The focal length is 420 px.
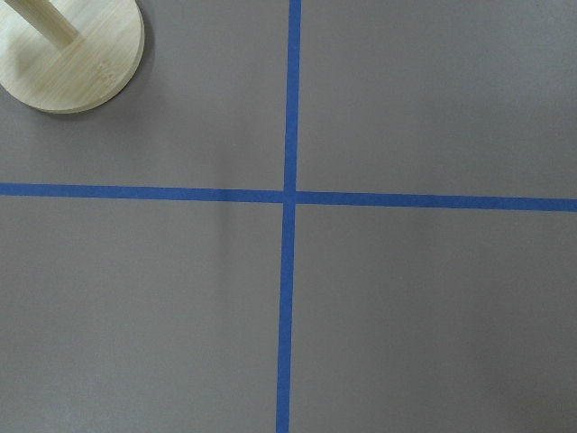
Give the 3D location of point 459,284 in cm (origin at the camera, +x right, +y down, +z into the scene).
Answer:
(13.3, 5.1, 32.9)

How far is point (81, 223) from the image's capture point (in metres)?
0.339

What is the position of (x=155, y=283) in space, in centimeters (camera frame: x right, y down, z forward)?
(-10.6, 5.2, 33.4)

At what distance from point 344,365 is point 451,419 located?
0.090 m

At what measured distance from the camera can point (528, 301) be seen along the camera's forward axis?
32.7cm

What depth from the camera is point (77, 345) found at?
33.2 centimetres

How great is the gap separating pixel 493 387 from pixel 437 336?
0.057m

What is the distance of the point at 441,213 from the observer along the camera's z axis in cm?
33.3

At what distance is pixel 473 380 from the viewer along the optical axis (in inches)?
12.73

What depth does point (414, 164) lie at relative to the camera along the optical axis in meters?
0.336

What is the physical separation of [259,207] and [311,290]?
3.05 inches

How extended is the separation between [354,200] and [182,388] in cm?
20.0

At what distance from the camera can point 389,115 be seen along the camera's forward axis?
34.0 cm

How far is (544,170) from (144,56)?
0.338 metres

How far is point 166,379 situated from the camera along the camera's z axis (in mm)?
328

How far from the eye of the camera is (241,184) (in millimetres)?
338

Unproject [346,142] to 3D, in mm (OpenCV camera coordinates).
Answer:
(47, -61, 339)

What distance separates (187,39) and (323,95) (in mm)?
122
